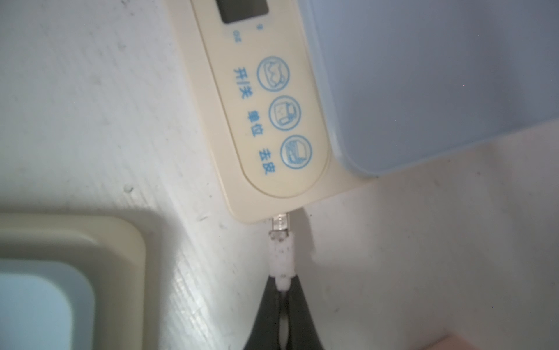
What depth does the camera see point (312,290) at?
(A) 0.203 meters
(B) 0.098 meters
(B)
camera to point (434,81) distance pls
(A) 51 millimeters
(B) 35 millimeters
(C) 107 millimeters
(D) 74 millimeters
(D)
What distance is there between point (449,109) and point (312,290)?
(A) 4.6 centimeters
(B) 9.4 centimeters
(B)
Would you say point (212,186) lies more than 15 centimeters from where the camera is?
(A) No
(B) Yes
(A)
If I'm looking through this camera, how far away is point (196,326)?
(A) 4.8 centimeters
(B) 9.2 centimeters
(B)
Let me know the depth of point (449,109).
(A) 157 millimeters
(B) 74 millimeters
(B)
